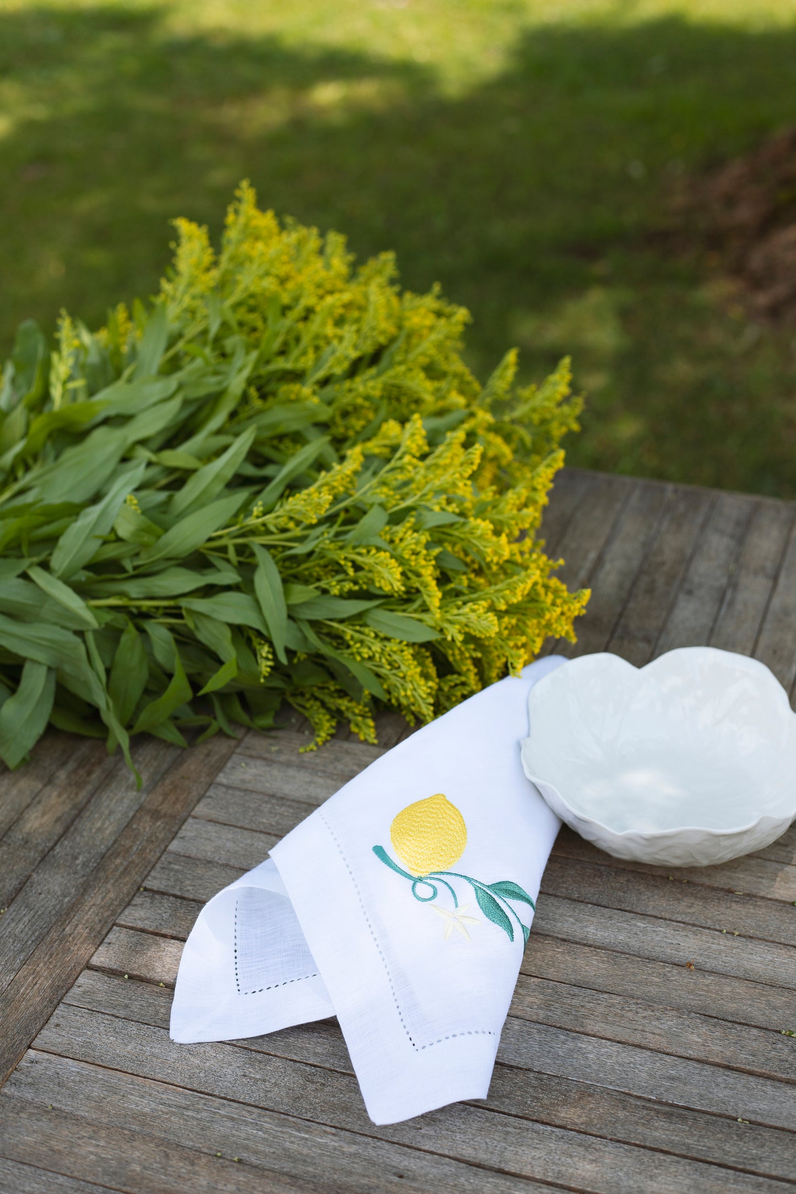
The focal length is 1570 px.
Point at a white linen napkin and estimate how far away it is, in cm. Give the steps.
Location: (389, 913)
Endpoints: (232, 1039), (561, 659)
Span in pixels = √((561 − 232)² + (1039 − 659)²) = 503 px
Actual span ≈ 29.0 cm
Depth = focal length × actual span / span in pixels = 1570 × 29.0 / 503 = 90.5 cm
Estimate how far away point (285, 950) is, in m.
0.922
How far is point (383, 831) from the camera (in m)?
0.928
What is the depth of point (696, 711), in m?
1.024
